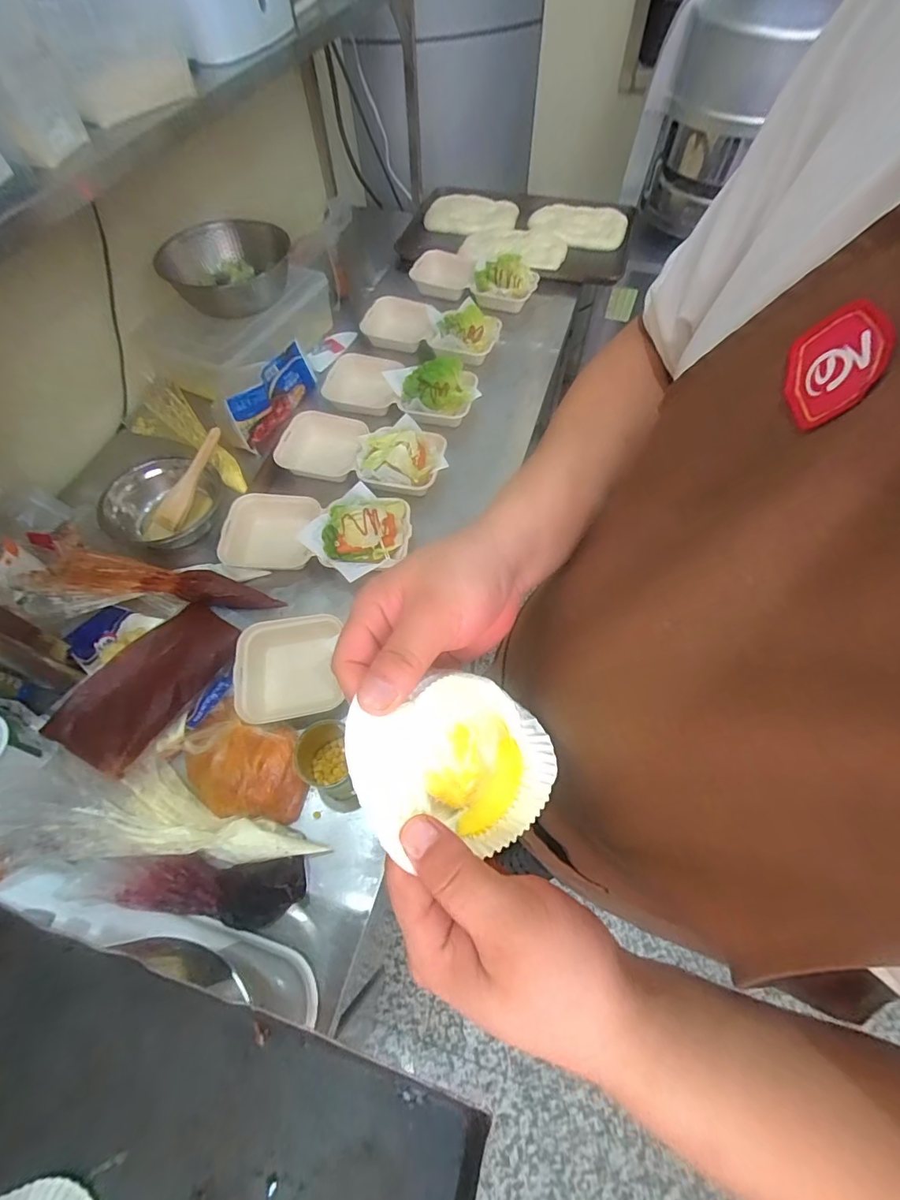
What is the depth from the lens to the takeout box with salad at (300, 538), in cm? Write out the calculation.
Opposite edges: (220, 531), (411, 531)
Real size across the line of sight: about 32.3 cm
Size in the image = 411 - 220 = 191 px
Focal length: about 470 px
Distance from the camera = focal length * real size / size in the image = 470 * 32.3 / 191 = 79.5 cm
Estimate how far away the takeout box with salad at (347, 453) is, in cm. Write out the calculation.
Opposite edges: (278, 441), (447, 465)
Real size across the line of sight: about 32.3 cm
Size in the image = sqrt((447 - 278)^2 + (465 - 441)^2) = 171 px
Distance from the camera = focal length * real size / size in the image = 470 * 32.3 / 171 = 88.8 cm
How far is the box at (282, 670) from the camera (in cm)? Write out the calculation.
Opposite edges: (289, 617), (289, 722)
Real size across the line of sight: about 14.9 cm
Size in the image = 722 - 617 = 105 px
Distance from the camera = focal length * real size / size in the image = 470 * 14.9 / 105 = 66.7 cm
